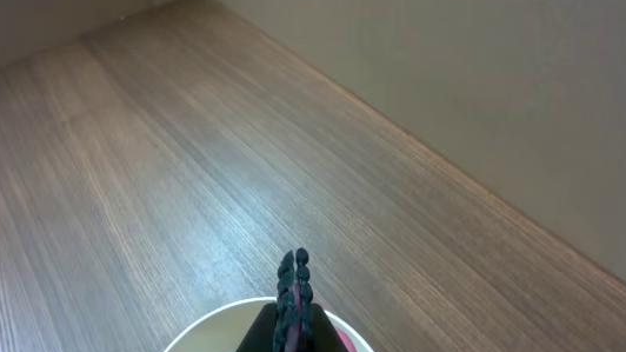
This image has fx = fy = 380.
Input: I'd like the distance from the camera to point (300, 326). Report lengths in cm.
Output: Looks like 8.0 cm.
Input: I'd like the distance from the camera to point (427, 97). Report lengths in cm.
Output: Looks like 45.3 cm.
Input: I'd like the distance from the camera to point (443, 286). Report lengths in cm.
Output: Looks like 37.8 cm.
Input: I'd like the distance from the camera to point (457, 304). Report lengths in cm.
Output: Looks like 36.6 cm.
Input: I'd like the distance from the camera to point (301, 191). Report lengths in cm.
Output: Looks like 46.2 cm.
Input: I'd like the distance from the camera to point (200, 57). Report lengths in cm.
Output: Looks like 66.0 cm.
